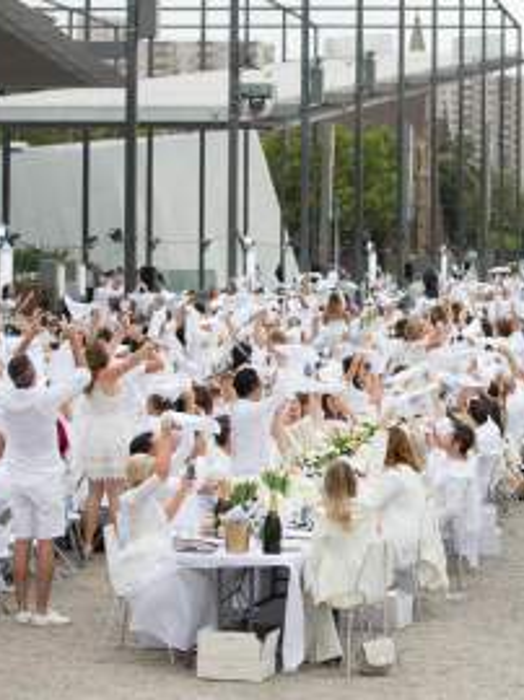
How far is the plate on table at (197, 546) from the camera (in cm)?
1378.9
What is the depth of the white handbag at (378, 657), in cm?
1364.1
